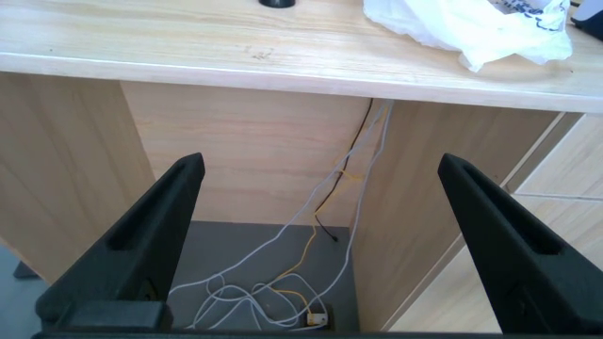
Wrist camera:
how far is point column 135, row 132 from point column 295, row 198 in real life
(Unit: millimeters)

roughly 564 mm

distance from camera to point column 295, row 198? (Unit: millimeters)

roughly 1154 mm

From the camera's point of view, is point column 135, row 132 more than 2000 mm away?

no

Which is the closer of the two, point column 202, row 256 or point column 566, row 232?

point column 566, row 232

